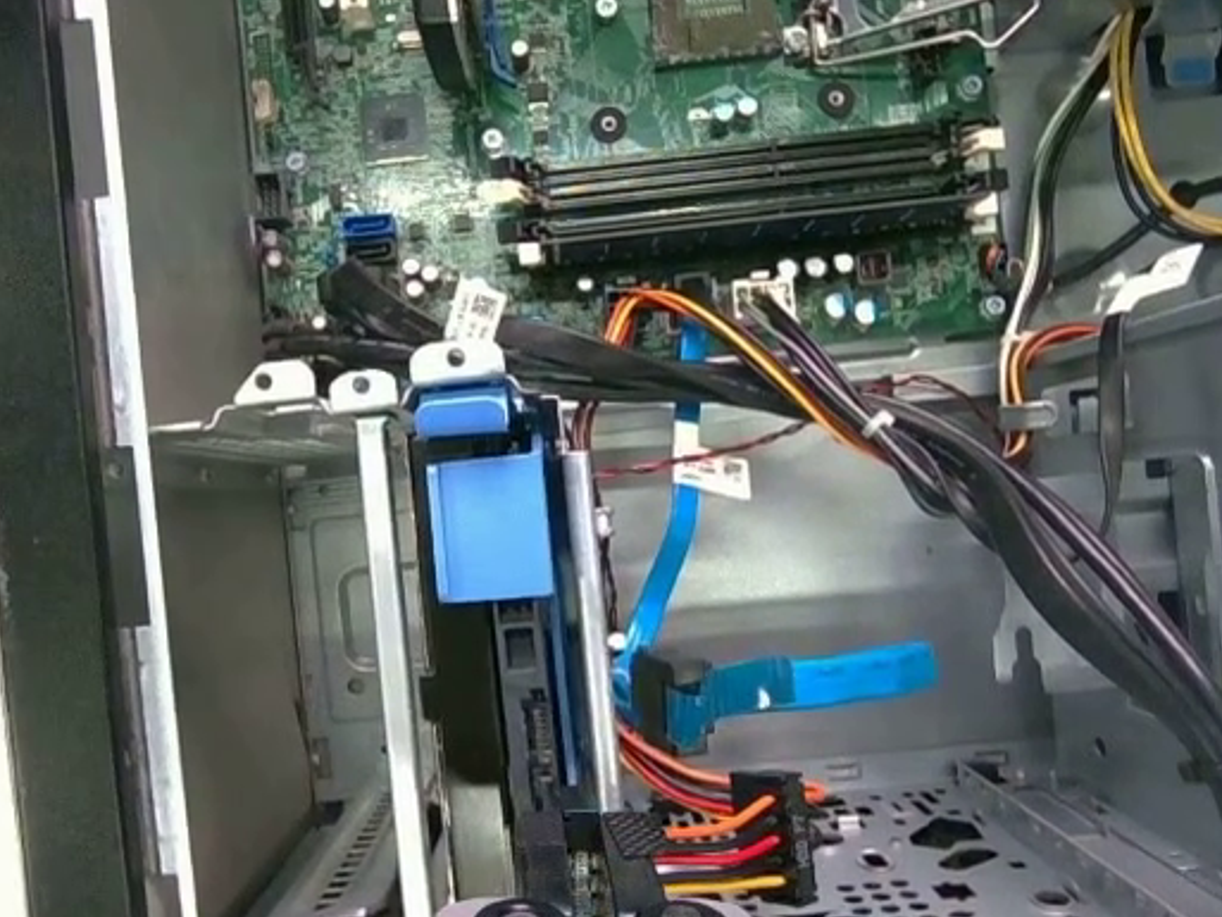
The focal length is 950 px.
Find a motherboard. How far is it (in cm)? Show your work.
Position in the image: (563, 108)
Edges: (251, 127), (996, 127)
Span in pixels = 996 − 251 = 745 px
Physical span ≈ 24.1 cm
Distance from the camera = focal length × physical span ÷ span in pixels = 950 × 24.1 ÷ 745 = 30.7 cm
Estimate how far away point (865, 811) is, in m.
0.300
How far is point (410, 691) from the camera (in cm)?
17.9
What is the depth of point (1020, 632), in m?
0.265
